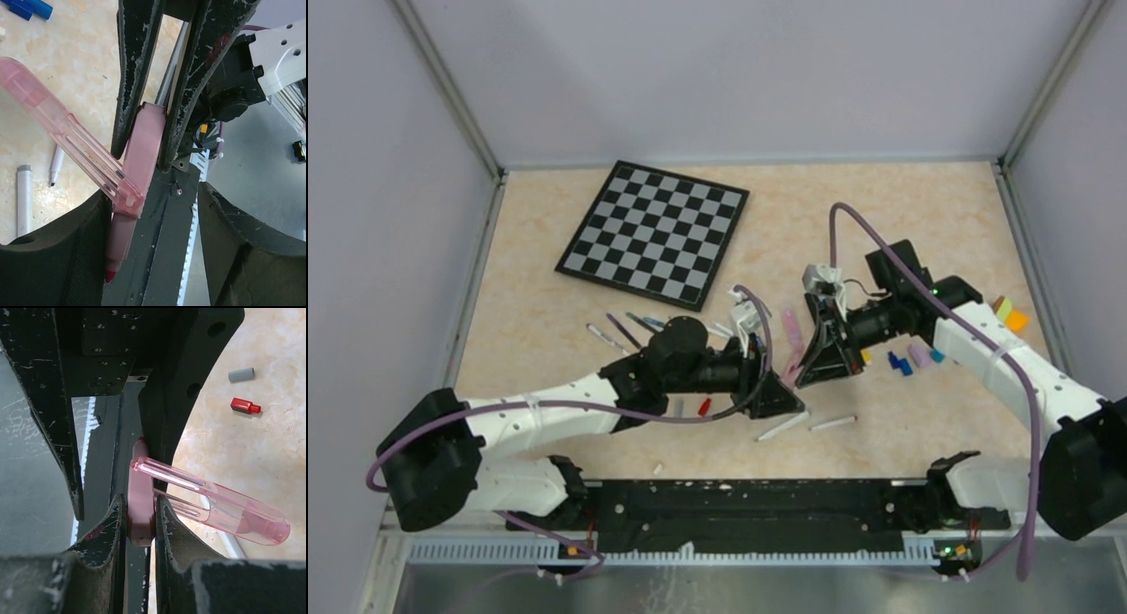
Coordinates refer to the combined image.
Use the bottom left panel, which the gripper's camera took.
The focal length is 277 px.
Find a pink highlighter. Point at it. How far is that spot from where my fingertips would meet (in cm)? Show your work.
Where the fingertips would meet: at (144, 501), depth ~ 14.9 cm
Pink highlighter: at (140, 499), depth ~ 13.1 cm
Ahead = object depth - fingertip depth = 13.1 - 14.9 = -1.8 cm
Right of the fingertips ~ -0.2 cm
Down from the fingertips ~ -0.3 cm
Total distance = sqrt(ahead**2 + right**2 + down**2) = sqrt((-1.8)**2 + (-0.2)**2 + (-0.3)**2) = 1.8 cm
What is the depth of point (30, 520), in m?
0.459
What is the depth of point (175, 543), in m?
0.085
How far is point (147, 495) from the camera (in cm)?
13.4
